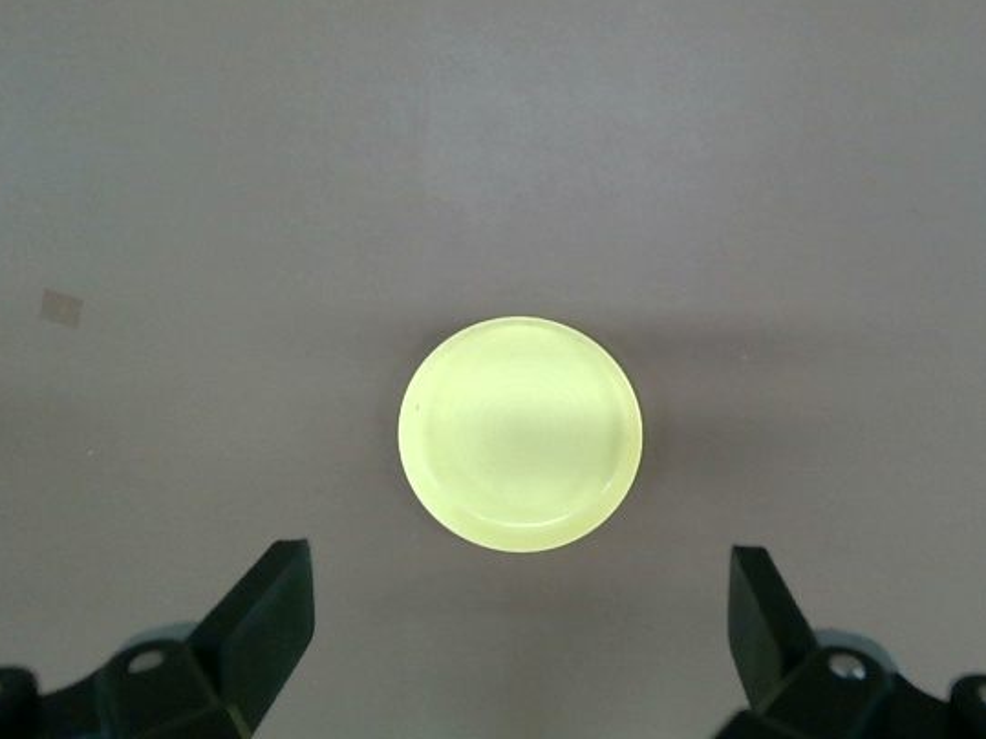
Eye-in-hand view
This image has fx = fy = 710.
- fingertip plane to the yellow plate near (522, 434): 380mm.
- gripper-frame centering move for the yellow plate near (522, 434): Left by 25mm, down by 87mm.
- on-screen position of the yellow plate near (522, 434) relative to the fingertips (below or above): Above.
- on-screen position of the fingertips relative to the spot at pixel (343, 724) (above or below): Above.
